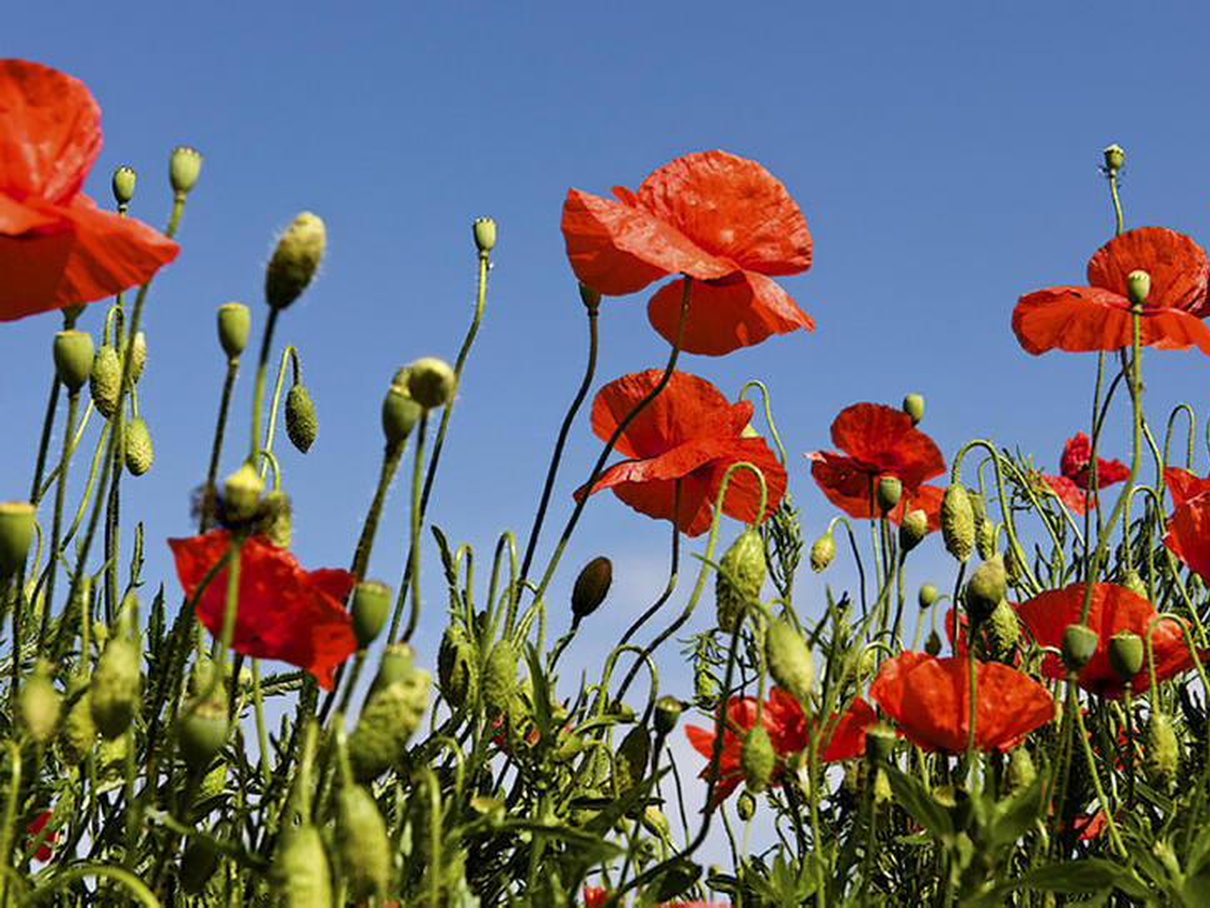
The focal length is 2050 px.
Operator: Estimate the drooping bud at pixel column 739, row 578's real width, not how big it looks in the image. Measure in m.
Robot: 0.011 meters
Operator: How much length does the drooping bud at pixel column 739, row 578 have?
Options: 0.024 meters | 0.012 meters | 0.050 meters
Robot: 0.024 meters
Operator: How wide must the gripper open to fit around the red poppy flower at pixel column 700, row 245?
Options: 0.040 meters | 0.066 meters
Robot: 0.066 meters
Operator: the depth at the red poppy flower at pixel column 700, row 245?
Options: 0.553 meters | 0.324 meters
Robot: 0.553 meters
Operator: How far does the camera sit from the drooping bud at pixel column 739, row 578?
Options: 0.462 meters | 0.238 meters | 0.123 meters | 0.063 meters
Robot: 0.462 meters
